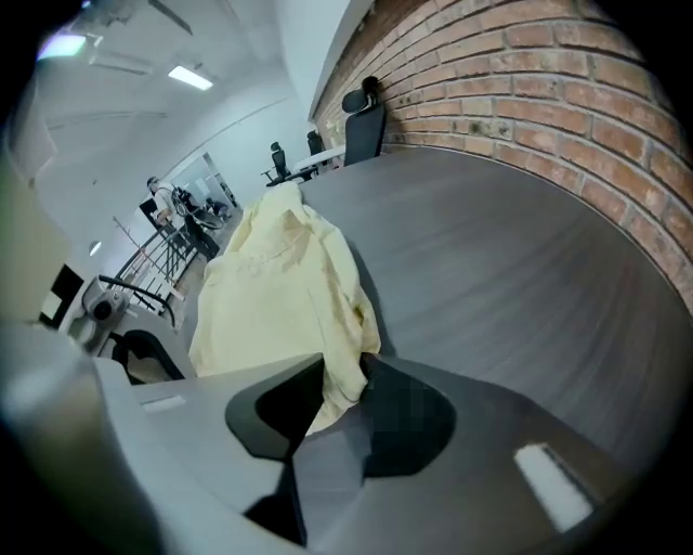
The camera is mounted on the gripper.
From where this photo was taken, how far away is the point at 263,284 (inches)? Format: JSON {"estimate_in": 6.3}
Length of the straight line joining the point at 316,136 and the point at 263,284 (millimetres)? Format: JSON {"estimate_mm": 4101}
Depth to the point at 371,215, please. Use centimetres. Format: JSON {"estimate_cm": 25.0}
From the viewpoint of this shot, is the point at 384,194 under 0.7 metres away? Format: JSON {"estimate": true}
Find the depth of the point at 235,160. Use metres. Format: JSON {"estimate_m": 3.035}
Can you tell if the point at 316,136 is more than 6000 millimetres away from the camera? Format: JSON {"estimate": false}
